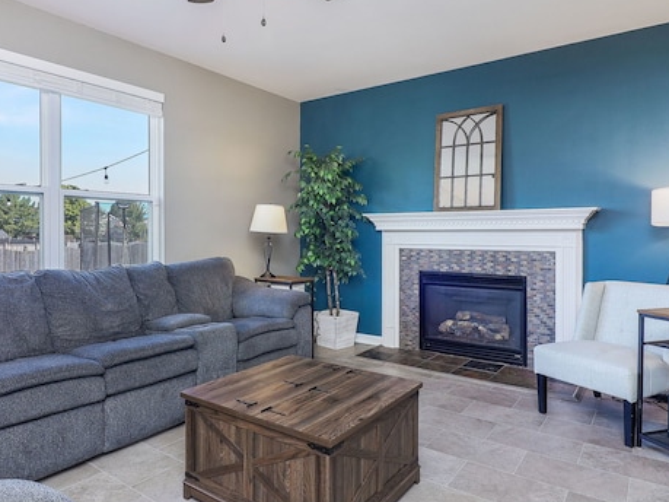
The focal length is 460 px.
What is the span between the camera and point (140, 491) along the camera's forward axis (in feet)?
6.98

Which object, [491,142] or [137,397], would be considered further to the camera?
[491,142]

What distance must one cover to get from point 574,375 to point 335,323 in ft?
7.70

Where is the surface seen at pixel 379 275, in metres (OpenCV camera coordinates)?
(0.47, 0.26, 5.06)

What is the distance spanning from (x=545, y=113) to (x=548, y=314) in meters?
1.73

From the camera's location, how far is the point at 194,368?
2.93 m

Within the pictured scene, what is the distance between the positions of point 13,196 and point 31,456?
5.97 ft

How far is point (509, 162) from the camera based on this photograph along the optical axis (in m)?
4.33

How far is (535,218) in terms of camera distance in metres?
4.10

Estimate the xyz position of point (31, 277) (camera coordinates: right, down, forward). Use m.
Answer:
(-1.92, 0.17, 2.77)

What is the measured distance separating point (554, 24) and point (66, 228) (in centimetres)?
396

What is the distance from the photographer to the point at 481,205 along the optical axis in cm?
440

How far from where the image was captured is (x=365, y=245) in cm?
516

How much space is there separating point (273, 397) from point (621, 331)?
250 centimetres

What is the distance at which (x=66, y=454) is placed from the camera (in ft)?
7.35

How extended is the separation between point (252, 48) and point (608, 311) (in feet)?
11.0

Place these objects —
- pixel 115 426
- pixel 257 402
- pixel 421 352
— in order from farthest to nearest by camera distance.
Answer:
pixel 421 352 > pixel 115 426 > pixel 257 402

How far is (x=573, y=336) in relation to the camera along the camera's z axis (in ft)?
12.6

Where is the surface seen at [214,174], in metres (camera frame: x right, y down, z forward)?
(-1.18, -0.75, 4.45)

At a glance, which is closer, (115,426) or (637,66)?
(115,426)

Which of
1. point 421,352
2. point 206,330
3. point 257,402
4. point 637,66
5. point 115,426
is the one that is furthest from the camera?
point 421,352

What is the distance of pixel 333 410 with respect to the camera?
6.38 ft
